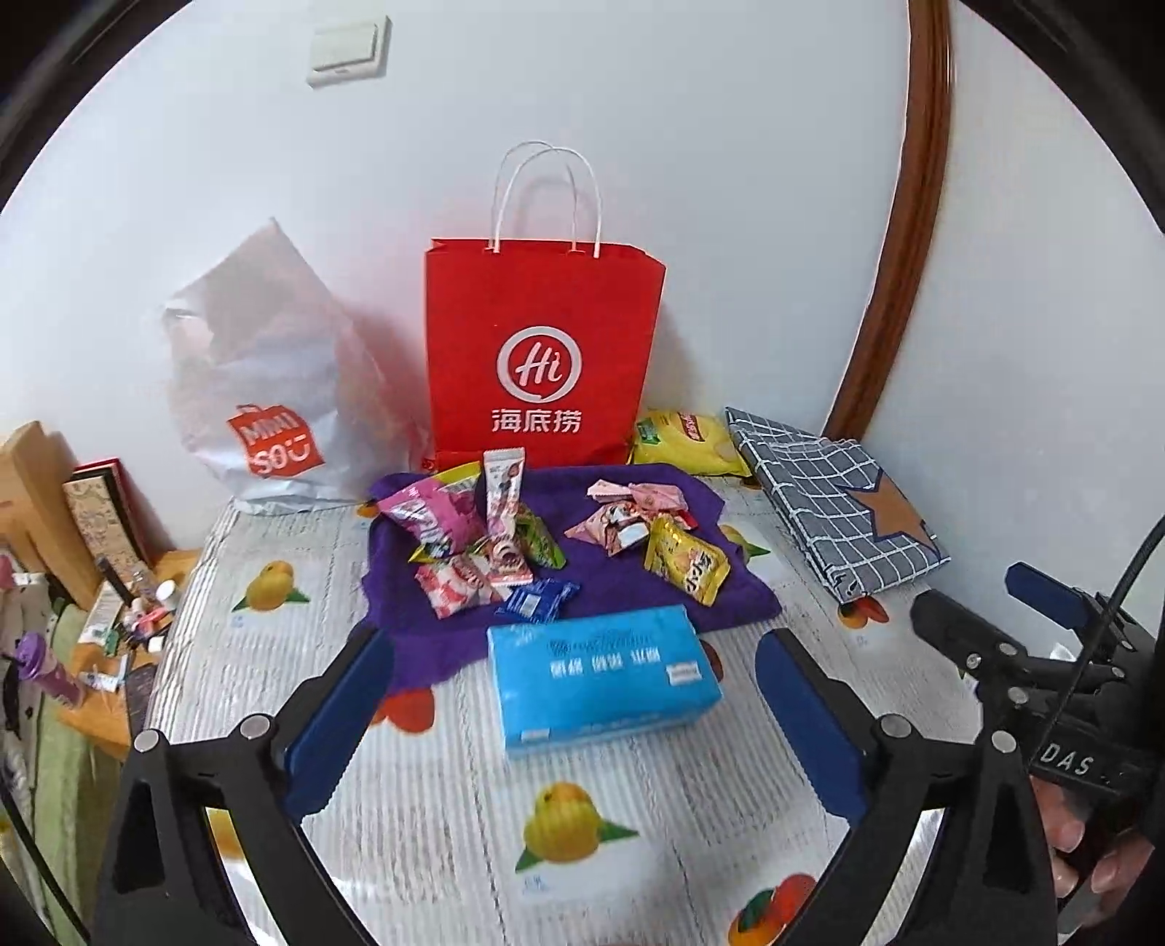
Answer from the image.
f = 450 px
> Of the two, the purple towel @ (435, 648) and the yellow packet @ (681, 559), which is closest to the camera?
the purple towel
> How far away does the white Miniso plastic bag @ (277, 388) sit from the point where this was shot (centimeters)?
33 cm
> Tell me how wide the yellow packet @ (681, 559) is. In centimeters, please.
5 cm
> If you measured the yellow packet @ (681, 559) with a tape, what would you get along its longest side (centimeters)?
8 cm
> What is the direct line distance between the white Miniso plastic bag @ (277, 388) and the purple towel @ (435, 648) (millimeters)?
267 mm
